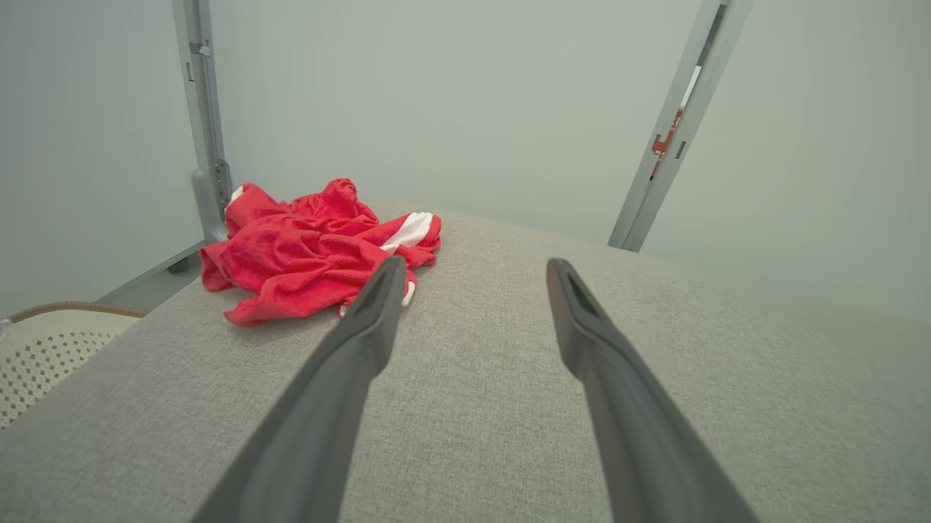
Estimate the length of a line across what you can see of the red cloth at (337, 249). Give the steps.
Actual size ≈ 21.6 cm
Opposite edges: (201, 257), (439, 244)
Apparent size = √((439 − 201)² + (257 − 244)²) = 238 px
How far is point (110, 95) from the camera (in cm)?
54.9
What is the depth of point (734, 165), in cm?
69.2
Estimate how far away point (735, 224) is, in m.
0.741
